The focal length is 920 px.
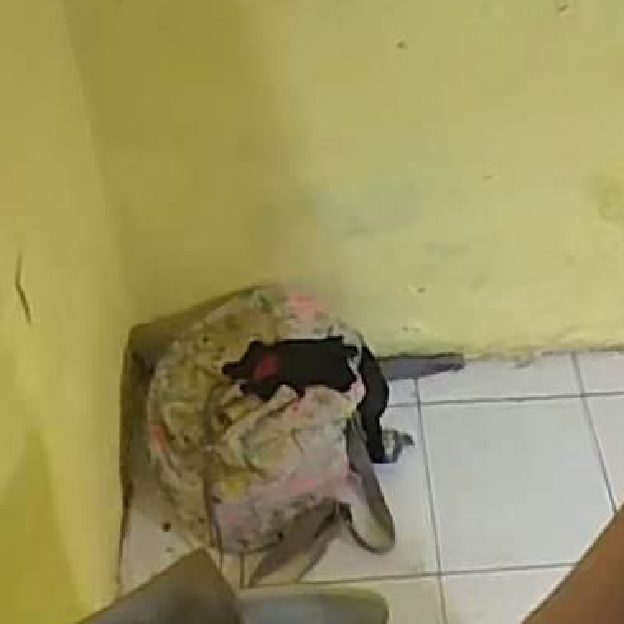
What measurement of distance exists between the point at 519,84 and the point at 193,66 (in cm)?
42.9

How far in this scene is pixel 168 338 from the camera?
153.4cm

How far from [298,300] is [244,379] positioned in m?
0.139

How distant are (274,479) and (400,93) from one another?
562mm

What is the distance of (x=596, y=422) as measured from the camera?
156.5cm

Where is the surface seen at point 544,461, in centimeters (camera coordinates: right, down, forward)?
(38.2, 24.5, 151.7)

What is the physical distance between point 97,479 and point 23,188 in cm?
42.1

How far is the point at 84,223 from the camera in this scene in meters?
1.382

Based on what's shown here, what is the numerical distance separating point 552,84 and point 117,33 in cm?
56.3

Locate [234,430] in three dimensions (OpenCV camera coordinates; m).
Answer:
(-0.103, 0.160, 1.311)

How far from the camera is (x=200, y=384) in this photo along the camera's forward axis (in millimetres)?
1355

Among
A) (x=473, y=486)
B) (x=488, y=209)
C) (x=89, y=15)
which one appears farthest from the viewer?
(x=473, y=486)

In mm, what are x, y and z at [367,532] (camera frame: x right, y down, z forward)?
(87, 328, 1428)

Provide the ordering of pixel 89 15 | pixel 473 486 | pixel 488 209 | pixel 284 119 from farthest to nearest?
pixel 473 486 > pixel 488 209 > pixel 284 119 > pixel 89 15

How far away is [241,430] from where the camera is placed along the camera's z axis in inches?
51.36

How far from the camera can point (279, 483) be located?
1.334 metres

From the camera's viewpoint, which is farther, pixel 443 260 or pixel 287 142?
pixel 443 260

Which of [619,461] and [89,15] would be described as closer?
[89,15]

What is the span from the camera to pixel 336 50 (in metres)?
1.119

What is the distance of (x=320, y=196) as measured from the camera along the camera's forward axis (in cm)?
127.6

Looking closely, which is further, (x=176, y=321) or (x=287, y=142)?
(x=176, y=321)

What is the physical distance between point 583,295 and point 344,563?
57.6 cm

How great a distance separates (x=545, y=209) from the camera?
1.356 m
